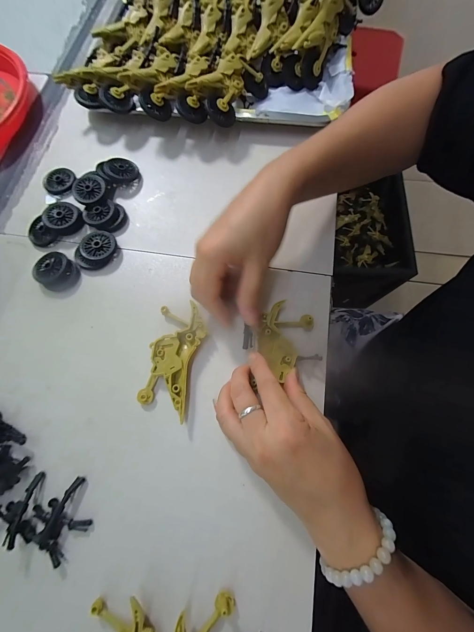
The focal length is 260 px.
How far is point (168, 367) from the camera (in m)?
0.24
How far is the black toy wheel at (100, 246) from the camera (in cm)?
28.5
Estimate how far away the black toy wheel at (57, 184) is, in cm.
31.5
